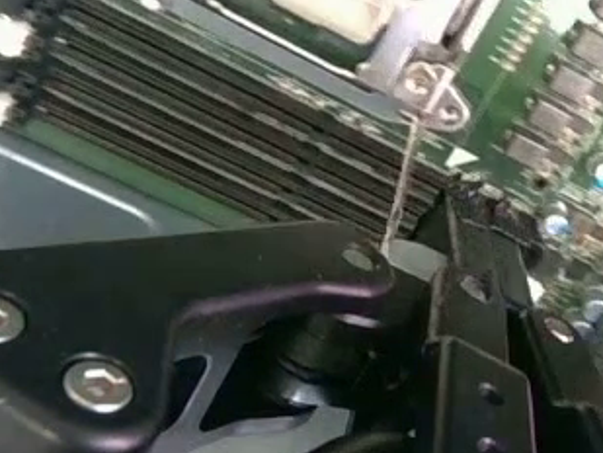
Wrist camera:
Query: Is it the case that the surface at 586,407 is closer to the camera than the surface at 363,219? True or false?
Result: True.
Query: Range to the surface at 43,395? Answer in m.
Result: 0.069 metres.
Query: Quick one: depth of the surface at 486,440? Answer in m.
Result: 0.080 metres.
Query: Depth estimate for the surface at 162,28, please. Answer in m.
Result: 0.206 metres.
